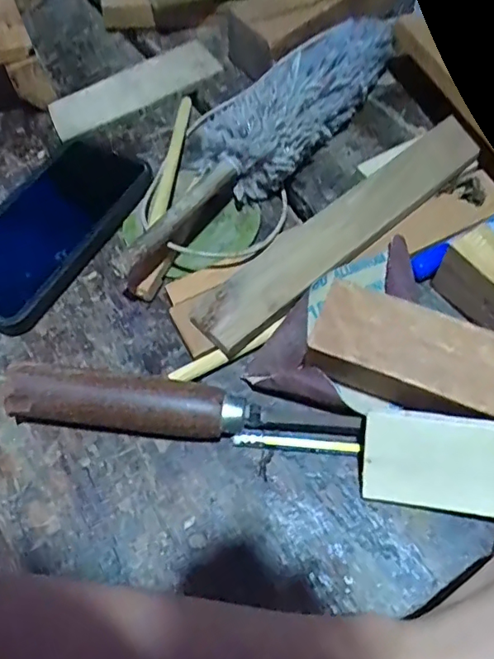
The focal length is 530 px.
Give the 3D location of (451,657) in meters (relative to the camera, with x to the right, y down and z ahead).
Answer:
(0.078, 0.125, 0.201)

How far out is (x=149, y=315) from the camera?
1.158 feet

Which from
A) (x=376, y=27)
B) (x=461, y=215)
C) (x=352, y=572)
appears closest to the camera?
(x=352, y=572)

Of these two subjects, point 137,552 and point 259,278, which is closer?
point 137,552

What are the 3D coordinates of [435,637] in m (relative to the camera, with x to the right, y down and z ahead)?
(0.075, 0.122, 0.209)

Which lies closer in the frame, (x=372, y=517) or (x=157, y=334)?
(x=372, y=517)

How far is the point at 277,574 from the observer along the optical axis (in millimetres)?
274

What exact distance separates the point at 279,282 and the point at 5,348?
0.183m

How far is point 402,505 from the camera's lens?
0.939 ft

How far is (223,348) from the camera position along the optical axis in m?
0.313

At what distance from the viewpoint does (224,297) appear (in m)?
0.326

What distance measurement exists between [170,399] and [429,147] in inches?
10.45

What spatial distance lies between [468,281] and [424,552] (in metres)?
0.161

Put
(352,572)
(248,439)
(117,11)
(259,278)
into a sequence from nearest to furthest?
(352,572)
(248,439)
(259,278)
(117,11)

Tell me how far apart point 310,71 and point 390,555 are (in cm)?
33.4

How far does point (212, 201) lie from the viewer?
384 millimetres

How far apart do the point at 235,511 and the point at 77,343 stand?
150 mm

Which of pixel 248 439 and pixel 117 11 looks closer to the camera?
pixel 248 439

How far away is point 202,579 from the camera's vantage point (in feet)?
0.900

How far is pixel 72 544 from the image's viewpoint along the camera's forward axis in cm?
28.3

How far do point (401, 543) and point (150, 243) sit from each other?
226mm

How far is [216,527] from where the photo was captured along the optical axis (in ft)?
0.940

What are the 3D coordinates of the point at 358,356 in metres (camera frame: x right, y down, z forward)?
(0.061, 0.015, 0.285)
